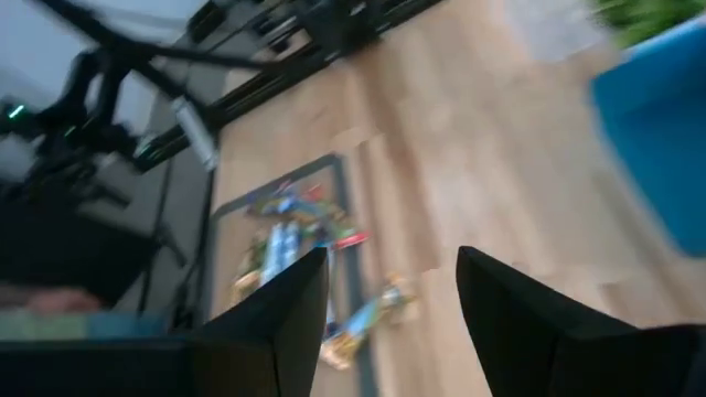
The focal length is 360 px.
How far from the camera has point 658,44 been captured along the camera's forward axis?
13.01 inches

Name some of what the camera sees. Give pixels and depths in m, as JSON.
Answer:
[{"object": "mat", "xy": [343, 171], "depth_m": 0.558}]

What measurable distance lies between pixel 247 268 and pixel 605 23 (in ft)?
1.81

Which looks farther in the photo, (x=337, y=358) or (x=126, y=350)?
(x=337, y=358)

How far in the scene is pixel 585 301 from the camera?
0.33 m

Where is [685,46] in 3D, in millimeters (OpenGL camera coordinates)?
(300, 141, -326)

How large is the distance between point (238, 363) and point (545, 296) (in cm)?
5.9

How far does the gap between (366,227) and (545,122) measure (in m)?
0.26

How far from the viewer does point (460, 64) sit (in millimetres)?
535

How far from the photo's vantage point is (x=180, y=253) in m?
2.10

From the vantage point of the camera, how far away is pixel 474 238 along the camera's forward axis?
0.41m

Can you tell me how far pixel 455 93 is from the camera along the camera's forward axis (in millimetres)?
517

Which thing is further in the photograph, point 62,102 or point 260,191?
point 62,102

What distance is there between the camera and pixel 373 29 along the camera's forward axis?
656 mm

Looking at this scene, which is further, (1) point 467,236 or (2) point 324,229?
(2) point 324,229

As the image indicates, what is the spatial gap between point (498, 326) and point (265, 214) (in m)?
0.56

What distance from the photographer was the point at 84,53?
86.2 cm

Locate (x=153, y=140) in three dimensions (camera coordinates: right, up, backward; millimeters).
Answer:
(-502, 147, -875)
